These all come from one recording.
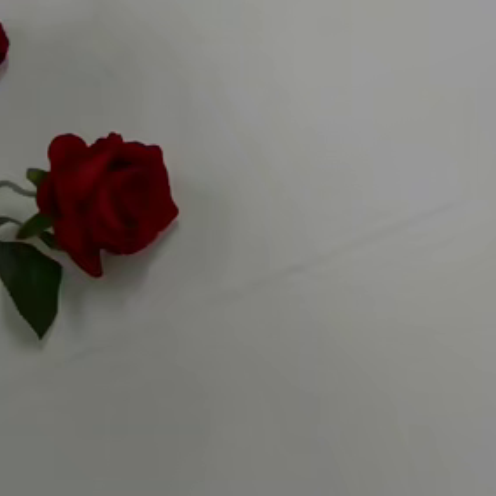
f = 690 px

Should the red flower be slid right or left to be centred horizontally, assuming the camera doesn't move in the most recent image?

right

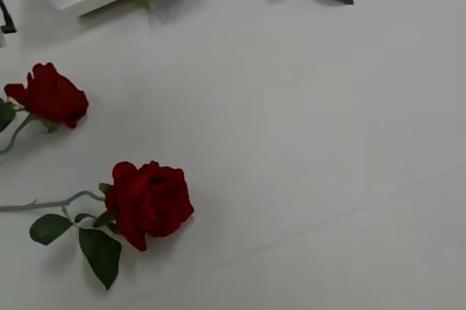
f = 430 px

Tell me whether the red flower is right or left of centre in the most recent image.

left

